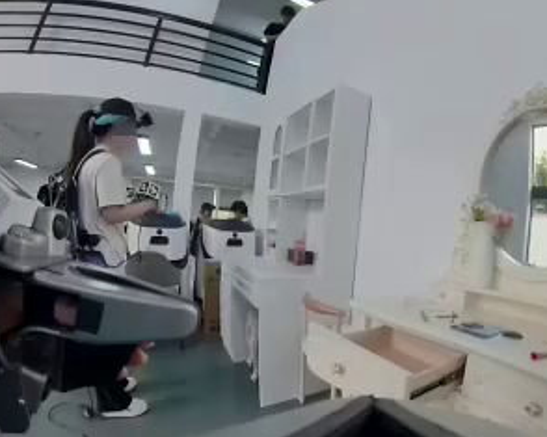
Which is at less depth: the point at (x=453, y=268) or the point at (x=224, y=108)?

The point at (x=453, y=268)

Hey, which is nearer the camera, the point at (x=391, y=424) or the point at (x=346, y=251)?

The point at (x=391, y=424)

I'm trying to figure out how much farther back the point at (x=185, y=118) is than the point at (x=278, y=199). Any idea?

4.6 ft

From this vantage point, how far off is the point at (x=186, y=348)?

7.7 ft

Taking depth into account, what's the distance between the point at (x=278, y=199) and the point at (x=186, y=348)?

4.8 ft

